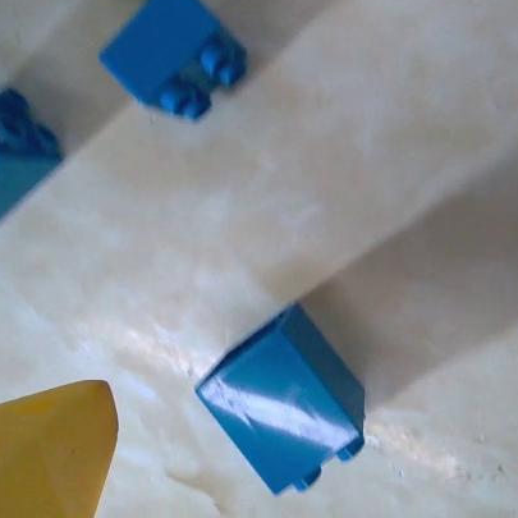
**Measure the gap from the fingertips to the blue brick at (x=282, y=413).**
4.9 cm, roughly.

